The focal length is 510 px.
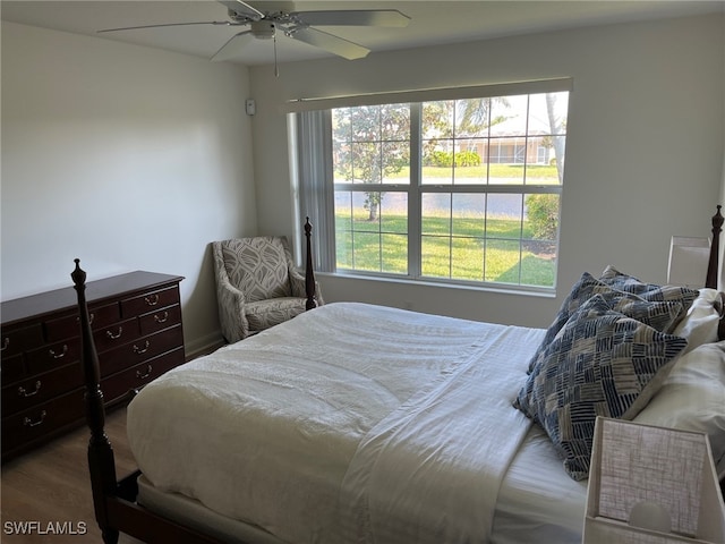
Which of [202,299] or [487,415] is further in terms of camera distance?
[202,299]

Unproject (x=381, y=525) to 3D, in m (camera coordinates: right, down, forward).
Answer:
(0.05, 0.74, 1.48)

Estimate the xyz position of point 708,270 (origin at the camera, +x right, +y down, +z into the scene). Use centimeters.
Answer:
(154, -1, 226)

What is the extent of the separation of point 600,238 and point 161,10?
10.2 feet

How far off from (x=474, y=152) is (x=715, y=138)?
156cm

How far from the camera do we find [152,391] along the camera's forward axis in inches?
79.4

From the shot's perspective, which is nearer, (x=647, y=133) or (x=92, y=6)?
(x=92, y=6)

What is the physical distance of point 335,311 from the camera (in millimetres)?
2982

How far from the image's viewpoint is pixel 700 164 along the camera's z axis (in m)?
3.23

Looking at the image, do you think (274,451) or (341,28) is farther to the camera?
(341,28)

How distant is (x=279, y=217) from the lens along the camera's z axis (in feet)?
15.6

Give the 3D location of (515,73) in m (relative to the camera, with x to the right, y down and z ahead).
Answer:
(1.09, -1.41, 3.60)

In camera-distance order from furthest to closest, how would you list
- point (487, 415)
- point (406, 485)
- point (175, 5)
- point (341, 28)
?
point (341, 28)
point (175, 5)
point (487, 415)
point (406, 485)

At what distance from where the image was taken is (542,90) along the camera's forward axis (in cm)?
352

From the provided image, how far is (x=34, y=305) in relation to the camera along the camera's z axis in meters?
2.89

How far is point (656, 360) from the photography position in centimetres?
144

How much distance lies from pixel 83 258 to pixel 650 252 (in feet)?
12.6

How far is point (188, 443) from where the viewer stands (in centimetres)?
185

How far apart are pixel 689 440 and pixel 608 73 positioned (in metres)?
2.98

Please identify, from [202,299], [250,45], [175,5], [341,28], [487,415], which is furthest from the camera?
[202,299]

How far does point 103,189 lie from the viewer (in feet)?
11.5

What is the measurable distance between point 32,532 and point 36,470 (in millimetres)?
531

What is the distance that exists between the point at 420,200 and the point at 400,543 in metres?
3.12
